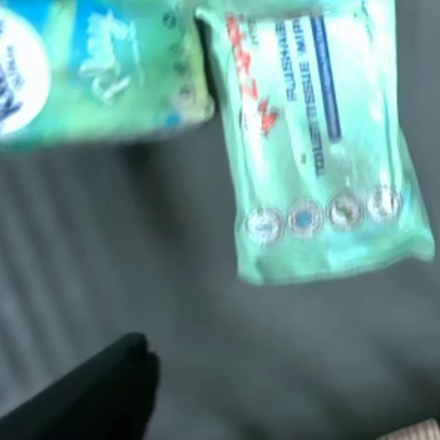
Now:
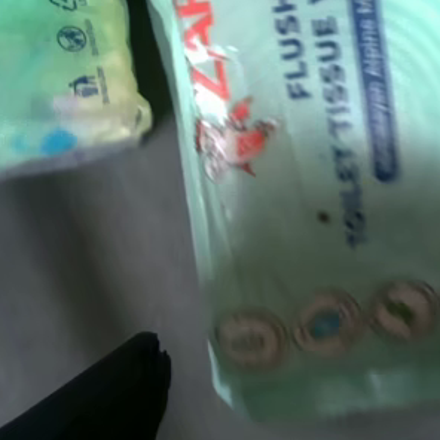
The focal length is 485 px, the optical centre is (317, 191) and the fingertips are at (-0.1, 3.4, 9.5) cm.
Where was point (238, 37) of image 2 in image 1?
[263, 71]
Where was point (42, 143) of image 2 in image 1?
[165, 119]
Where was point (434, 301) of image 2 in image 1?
[360, 205]
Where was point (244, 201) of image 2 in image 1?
[263, 152]
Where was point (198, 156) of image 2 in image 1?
[240, 130]
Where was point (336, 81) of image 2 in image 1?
[310, 92]
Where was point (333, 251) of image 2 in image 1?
[308, 178]
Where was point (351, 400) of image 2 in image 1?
[316, 267]
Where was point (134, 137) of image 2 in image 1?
[205, 117]
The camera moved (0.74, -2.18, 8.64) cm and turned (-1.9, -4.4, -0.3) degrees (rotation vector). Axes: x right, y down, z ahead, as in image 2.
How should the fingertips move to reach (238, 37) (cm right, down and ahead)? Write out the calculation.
Same point in image 1: (263, 71)
Lens distortion: small
Without the rotation = (263, 71) rotated by (1.9, 4.4, 0.3) degrees = (301, 54)
Parallax in x = 301 − 238 = 63 px
Pixels from centre = 301 − 317 = -16 px
Depth = (focal length × move right − pixels from centre × move ahead) ÷ parallax = (485 × 0.74 − (-16) × 8.64) ÷ 63 = (358.9 − (-138.24)) ÷ 63 = 497.14 ÷ 63 = 7.9 cm
Right of the camera = (x − centre x) × depth ÷ focal length = (238 − 317) × 7.9 ÷ 485 = -1.3 cm
Down from the camera = (y − centre y) × depth ÷ focal length = (37 − 191) × 7.9 ÷ 485 = -2.5 cm
From the fingertips = (right, down, depth) − fingertips = (-1.3, -2.5, 7.9) − (-0.1, 3.4, 9.5) = (-1.2, -5.9, -1.6) cm
Would closing now pinch that exact spot? no
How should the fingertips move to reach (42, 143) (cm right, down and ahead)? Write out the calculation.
Same point in image 1: (165, 119)
Lens distortion: small
Without the rotation = (165, 119) rotated by (1.9, 4.4, 0.3) degrees = (205, 103)
Parallax in x = 205 − 42 = 163 px
Pixels from centre = 205 − 317 = -112 px
Depth = (focal length × move right − pixels from centre × move ahead) ÷ parallax = (485 × 0.74 − (-112) × 8.64) ÷ 163 = (358.9 − (-967.68)) ÷ 163 = 1326.58 ÷ 163 = 8.1 cm
Right of the camera = (x − centre x) × depth ÷ focal length = (42 − 317) × 8.1 ÷ 485 = -4.6 cm
Down from the camera = (y − centre y) × depth ÷ focal length = (143 − 191) × 8.1 ÷ 485 = -0.8 cm
From the fingertips = (right, down, depth) − fingertips = (-4.6, -0.8, 8.1) − (-0.1, 3.4, 9.5) = (-4.5, -4.2, -1.4) cm
Would closing now pinch that exact spot? no
